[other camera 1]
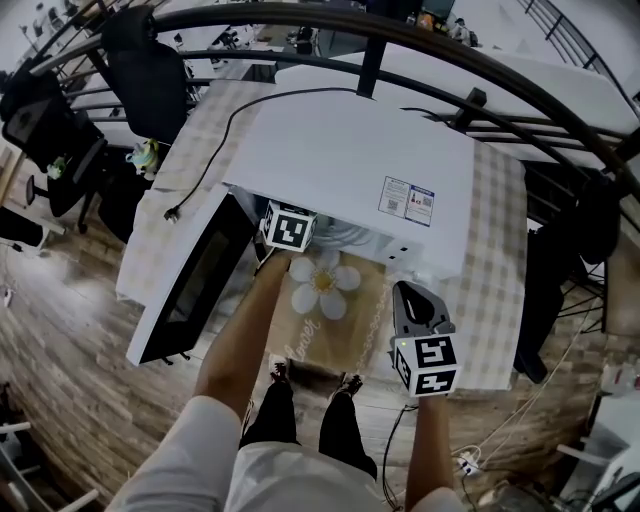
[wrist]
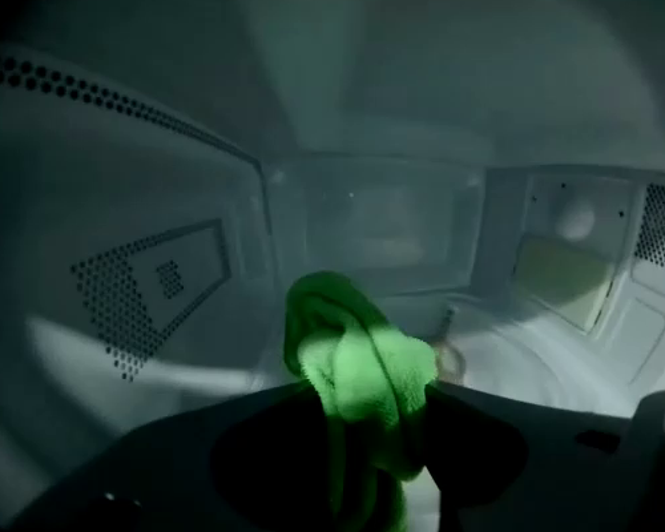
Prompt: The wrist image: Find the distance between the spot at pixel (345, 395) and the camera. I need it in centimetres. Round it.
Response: 7 centimeters

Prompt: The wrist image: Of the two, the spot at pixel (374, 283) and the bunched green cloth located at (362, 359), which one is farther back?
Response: the spot at pixel (374, 283)

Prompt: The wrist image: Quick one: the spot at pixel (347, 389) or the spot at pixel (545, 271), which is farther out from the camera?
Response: the spot at pixel (545, 271)

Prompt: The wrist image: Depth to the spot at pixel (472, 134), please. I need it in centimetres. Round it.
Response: 13 centimeters

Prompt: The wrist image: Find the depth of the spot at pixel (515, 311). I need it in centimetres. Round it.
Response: 17 centimeters

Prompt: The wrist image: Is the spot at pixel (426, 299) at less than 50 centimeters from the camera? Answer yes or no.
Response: yes

